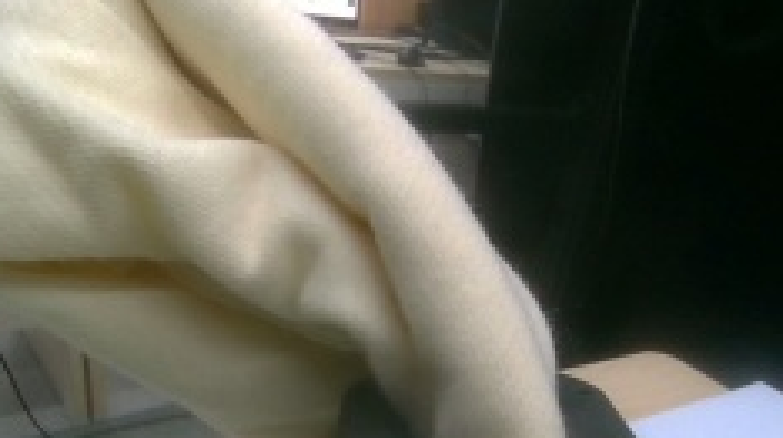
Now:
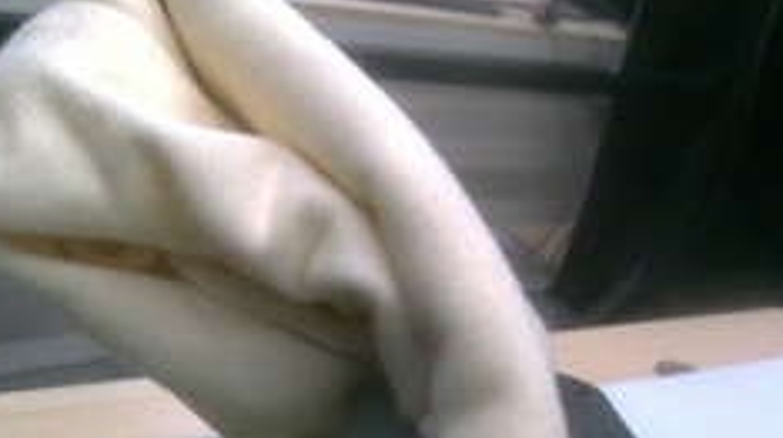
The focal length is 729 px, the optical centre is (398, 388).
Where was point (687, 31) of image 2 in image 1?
[549, 61]
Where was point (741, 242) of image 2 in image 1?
[633, 273]
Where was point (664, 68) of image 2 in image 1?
[530, 100]
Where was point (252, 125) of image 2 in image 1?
moved
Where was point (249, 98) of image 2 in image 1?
moved
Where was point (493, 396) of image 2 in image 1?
moved
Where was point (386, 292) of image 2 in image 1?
moved
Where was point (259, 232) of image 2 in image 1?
moved
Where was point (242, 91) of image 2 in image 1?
moved
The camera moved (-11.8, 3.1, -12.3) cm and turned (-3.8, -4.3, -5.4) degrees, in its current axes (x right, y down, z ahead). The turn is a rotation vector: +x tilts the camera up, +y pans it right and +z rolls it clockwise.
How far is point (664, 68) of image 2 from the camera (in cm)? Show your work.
In image 1: (530, 100)
Lens distortion: small
With the camera's turn undone = (530, 100) rotated by (3.8, 4.3, 5.4) degrees = (622, 54)
Disparity in x = 622 - 664 = -42 px
Pixels from centre = 622 - 398 = 224 px
Depth = (focal length · move right - pixels from centre · move ahead) / disparity = (729 · (-11.8) - 224 · (-12.3)) / (-42) = (-8602.2 - (-2755.2)) / (-42) = -5847 / (-42) = 139.2 cm
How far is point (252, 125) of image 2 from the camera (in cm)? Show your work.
In image 1: it moved, so can't triangulate
Depth by eye ≈ 9.3 cm
